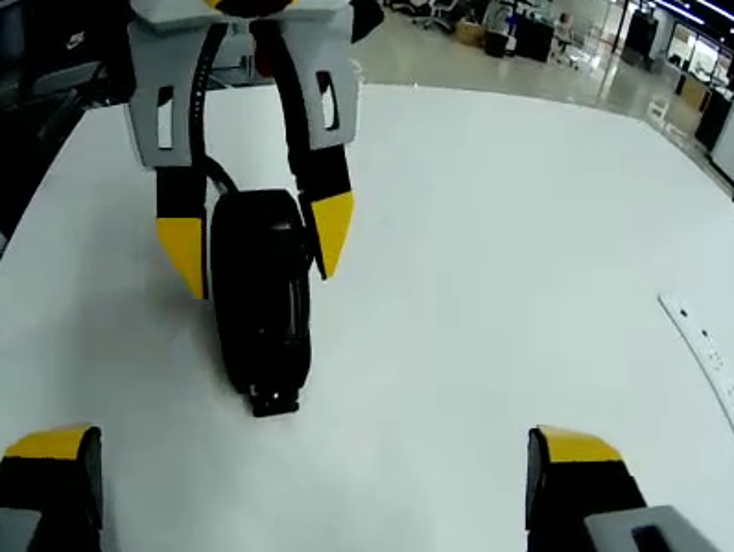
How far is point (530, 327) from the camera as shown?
257 mm

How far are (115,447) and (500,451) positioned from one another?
204mm

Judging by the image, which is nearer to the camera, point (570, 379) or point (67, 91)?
point (570, 379)

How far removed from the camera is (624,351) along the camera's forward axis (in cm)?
25.5

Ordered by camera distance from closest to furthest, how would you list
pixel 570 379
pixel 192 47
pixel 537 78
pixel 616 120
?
pixel 192 47
pixel 570 379
pixel 616 120
pixel 537 78

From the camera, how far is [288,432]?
0.608 feet

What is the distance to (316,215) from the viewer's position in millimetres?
174

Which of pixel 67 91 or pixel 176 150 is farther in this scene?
pixel 67 91

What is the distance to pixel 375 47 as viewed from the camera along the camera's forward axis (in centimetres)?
326.5

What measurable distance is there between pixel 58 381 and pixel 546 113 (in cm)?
73.4

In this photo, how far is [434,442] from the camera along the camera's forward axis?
0.194 metres

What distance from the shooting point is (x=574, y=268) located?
311 mm

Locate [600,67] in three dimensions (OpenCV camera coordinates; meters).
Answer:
(3.323, -2.675, 4.086)

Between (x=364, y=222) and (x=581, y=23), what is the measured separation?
5.894 m

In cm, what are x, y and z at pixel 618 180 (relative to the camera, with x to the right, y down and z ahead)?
(36.7, -12.6, 46.6)

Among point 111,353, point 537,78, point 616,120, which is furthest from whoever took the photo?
point 537,78

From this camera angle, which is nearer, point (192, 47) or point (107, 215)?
point (192, 47)

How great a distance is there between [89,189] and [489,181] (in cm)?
39.2

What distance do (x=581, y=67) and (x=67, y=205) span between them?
567.2 cm

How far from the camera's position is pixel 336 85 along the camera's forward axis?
0.150 meters

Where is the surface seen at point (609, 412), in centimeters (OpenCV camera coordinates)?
(16.7, 9.3, 21.7)

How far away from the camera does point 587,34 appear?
13.258 ft

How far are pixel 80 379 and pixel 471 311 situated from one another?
0.250 m
